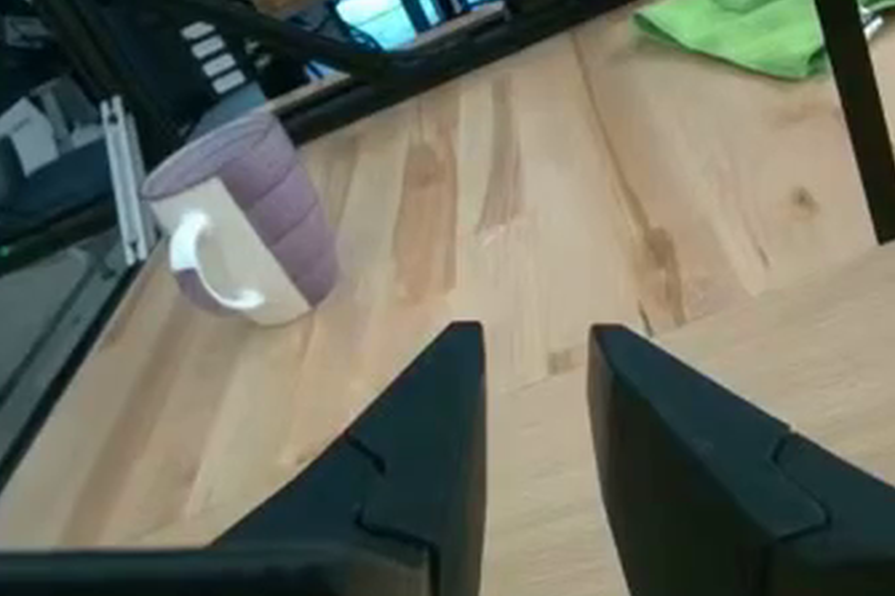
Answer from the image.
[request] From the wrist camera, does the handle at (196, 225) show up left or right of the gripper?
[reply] Easy: left.
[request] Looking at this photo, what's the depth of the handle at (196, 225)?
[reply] Depth: 17.6in.
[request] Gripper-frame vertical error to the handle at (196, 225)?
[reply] Move the gripper 4.3in down.
